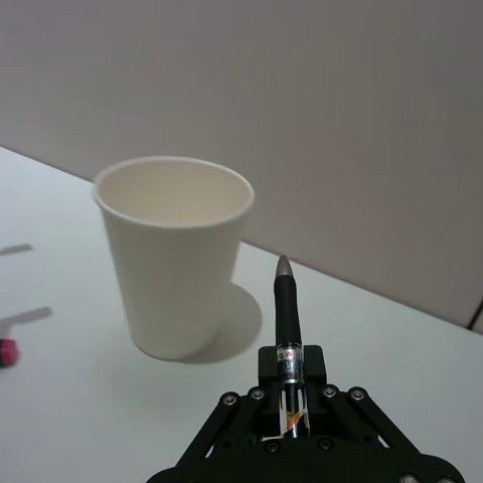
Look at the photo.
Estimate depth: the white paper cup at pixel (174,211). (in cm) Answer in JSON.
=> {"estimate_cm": 27.7}
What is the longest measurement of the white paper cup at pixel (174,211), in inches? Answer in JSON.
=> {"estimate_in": 5.1}
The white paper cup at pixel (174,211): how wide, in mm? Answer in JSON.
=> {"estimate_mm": 73}
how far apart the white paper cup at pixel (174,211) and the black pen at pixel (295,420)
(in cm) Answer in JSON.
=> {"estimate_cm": 17.5}
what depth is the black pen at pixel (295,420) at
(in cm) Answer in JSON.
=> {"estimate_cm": 14.9}
